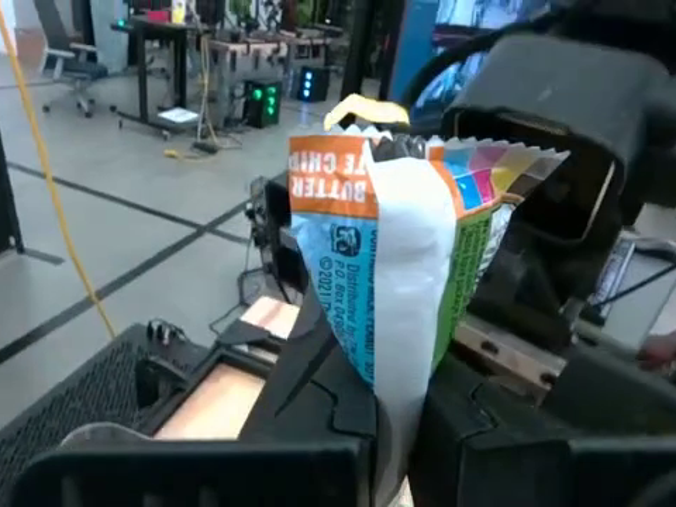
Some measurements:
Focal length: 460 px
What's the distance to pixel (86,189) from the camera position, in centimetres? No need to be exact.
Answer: 314 centimetres
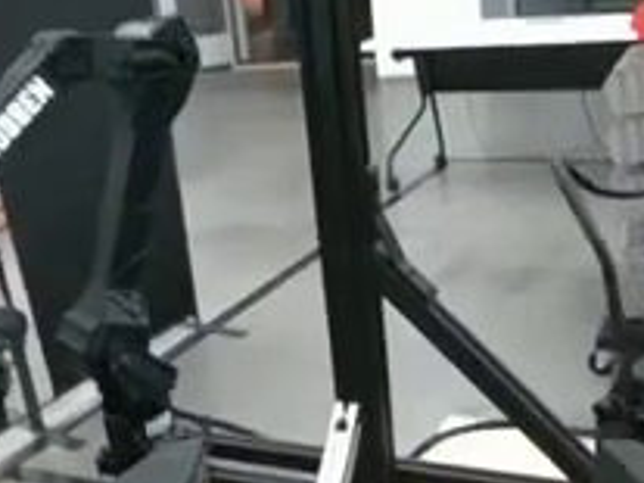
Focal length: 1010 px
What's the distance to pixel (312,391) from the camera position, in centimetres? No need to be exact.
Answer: 302 centimetres
